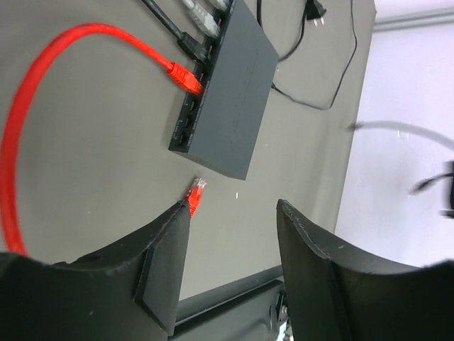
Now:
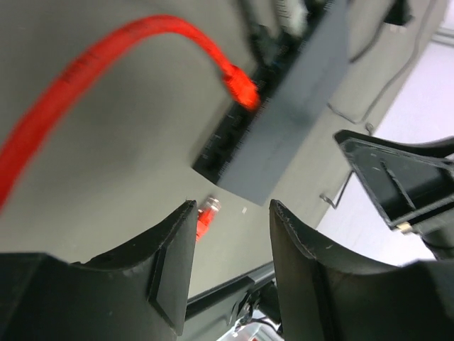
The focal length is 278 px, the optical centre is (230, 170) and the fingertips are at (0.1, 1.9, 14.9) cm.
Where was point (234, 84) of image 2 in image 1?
[176, 74]
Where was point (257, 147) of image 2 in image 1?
[215, 122]
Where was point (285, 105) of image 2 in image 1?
[227, 86]
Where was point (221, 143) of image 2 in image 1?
[185, 124]
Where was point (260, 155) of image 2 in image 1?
[221, 129]
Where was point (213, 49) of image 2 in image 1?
[146, 48]
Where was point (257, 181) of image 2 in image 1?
[227, 153]
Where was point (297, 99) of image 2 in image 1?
[237, 81]
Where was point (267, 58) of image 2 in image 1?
[197, 54]
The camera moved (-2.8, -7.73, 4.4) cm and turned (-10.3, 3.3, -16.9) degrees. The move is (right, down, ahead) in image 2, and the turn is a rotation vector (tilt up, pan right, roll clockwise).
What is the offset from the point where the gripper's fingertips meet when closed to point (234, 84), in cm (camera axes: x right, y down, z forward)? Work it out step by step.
Match in image 1: (176, 74)
Lens distortion: small
Without the rotation = (176, 74) rotated by (10.3, -3.3, 16.9) degrees = (195, -3)
Parallax in y = -3 - 84 = -87 px
Pixels from centre = -3 - 170 = -173 px
Depth = (focal length × move down - pixels from centre × move ahead) / parallax = (278 × (-7.73) - (-173) × 4.4) / (-87) = (-2148.94 - (-761.2)) / (-87) = -1387.74 / (-87) = 16.0 cm
Right of the camera = (x - centre x) × depth / focal length = (234 - 230) × 16.0 / 278 = 0.2 cm
Down from the camera = (y - centre y) × depth / focal length = (84 - 170) × 16.0 / 278 = -4.9 cm
Offset = (right, down, depth) - fingertips = (0.2, -4.9, 16.0) - (0.1, 1.9, 14.9) = (0.1, -6.8, 1.1) cm
Between the fingers? no
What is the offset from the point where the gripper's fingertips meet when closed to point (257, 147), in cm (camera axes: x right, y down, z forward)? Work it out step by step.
Match in image 1: (215, 122)
Lens distortion: small
Without the rotation = (215, 122) rotated by (10.3, -3.3, 16.9) degrees = (221, 64)
Parallax in y = 64 - 147 = -83 px
Pixels from centre = 64 - 170 = -106 px
Depth = (focal length × move down - pixels from centre × move ahead) / parallax = (278 × (-7.73) - (-106) × 4.4) / (-83) = (-2148.94 - (-466.4)) / (-83) = -1682.54 / (-83) = 20.3 cm
Right of the camera = (x - centre x) × depth / focal length = (257 - 230) × 20.3 / 278 = 2.0 cm
Down from the camera = (y - centre y) × depth / focal length = (147 - 170) × 20.3 / 278 = -1.7 cm
Offset = (right, down, depth) - fingertips = (2.0, -1.7, 20.3) - (0.1, 1.9, 14.9) = (1.9, -3.6, 5.4) cm
Between the fingers? no
